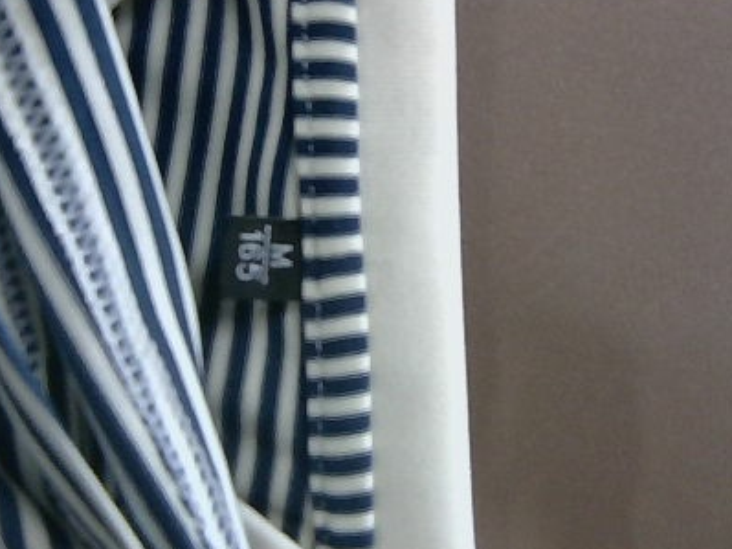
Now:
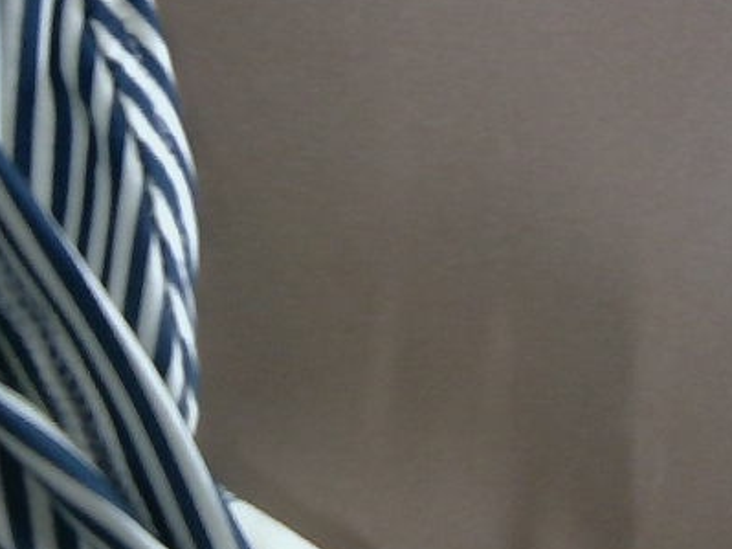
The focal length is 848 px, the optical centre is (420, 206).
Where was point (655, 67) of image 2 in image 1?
out of view
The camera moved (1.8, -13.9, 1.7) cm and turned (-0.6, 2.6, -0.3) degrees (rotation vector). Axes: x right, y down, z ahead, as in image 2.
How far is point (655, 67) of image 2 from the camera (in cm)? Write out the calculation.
In image 1: out of view, so can't triangulate
Depth by eye ≈ 17.7 cm
